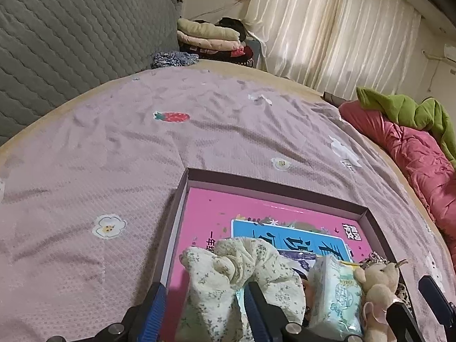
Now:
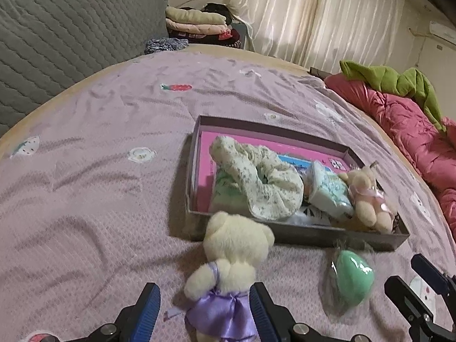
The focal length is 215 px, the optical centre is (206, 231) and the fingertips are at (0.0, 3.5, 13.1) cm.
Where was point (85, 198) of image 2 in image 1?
[42, 282]
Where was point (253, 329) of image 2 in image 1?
out of view
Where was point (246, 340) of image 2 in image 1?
out of view
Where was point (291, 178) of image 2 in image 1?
[290, 298]
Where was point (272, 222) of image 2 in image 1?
out of view
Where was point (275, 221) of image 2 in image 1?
out of view
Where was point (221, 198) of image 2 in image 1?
[189, 331]
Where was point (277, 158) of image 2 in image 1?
[277, 261]
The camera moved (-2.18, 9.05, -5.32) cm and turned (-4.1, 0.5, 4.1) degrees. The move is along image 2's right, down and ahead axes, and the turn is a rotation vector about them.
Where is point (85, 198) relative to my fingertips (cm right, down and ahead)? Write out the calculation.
Same point in image 1: (42, 282)
Lens distortion: too large to triangulate
Estimated depth ~ 21.9 cm
Right of the camera ~ -14.0 cm
Down from the camera ~ -3.9 cm
Offset = (right, down, depth) - fingertips = (-14.0, -3.9, 21.9) - (0.0, 3.5, 13.1) = (-14.0, -7.4, 8.8) cm
Between the fingers? no
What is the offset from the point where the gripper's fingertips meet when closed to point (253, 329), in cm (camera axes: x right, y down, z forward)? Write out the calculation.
Same point in image 1: out of view, so can't triangulate
Estimated depth ~ 14.4 cm
Right of the camera ~ 3.4 cm
Down from the camera ~ 7.2 cm
Offset = (right, down, depth) - fingertips = (3.4, 7.2, 14.4) - (0.0, 3.5, 13.1) = (3.4, 3.7, 1.3) cm
Between the fingers? no
